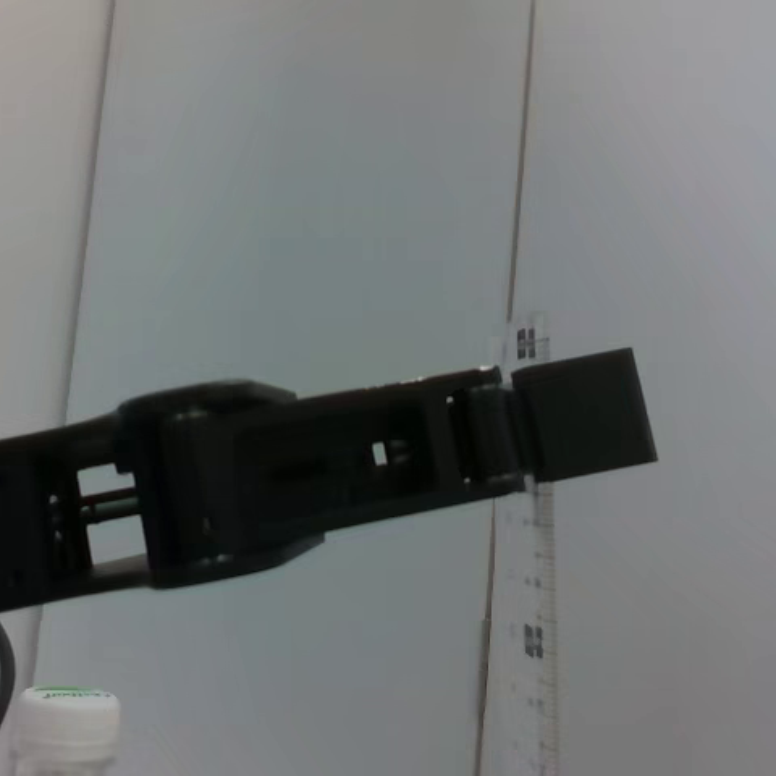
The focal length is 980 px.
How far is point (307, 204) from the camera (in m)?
0.66
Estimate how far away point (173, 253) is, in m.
0.75
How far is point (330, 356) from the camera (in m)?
0.62
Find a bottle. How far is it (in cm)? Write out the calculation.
Pixel: (67, 726)
Edge pixels: (15, 731), (117, 731)
Size in the image = 117 - 15 = 102 px
Physical size: about 3.1 cm
Depth = focal length * physical size / size in the image = 980 * 3.1 / 102 = 29.8 cm
